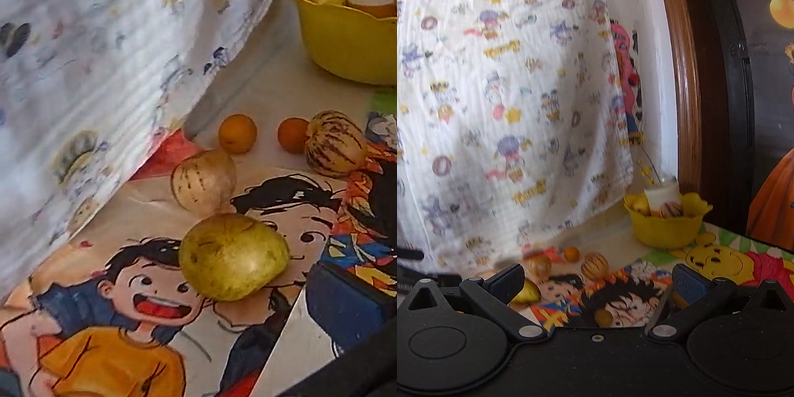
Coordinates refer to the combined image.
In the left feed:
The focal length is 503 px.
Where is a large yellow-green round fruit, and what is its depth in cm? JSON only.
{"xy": [233, 256], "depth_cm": 26.8}
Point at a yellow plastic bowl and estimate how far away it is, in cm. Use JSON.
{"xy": [372, 42], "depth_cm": 46.3}
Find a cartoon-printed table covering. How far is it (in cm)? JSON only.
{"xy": [114, 342], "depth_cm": 27.1}
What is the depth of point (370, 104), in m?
0.49
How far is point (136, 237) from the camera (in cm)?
34.7
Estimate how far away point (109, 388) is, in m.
0.24
